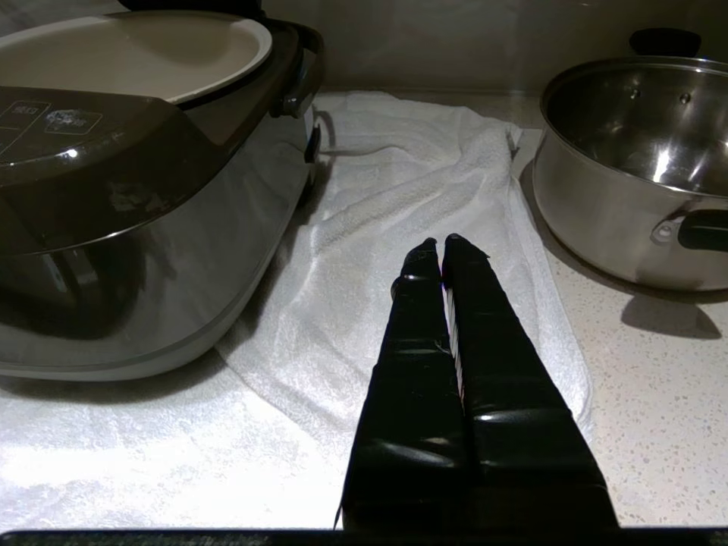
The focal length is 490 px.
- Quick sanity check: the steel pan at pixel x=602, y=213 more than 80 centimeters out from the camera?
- no
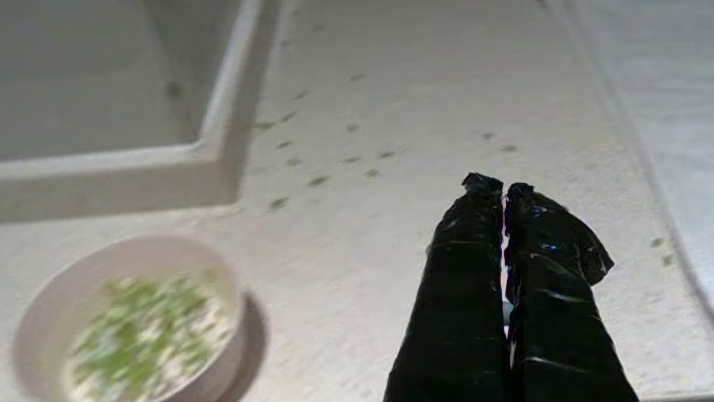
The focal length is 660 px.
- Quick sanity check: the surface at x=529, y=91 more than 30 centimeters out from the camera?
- yes
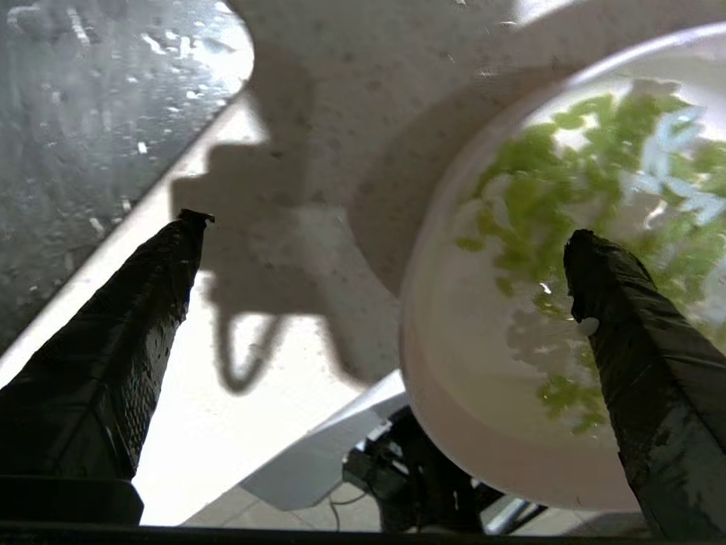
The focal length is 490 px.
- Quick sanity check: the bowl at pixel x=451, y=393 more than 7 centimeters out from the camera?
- yes
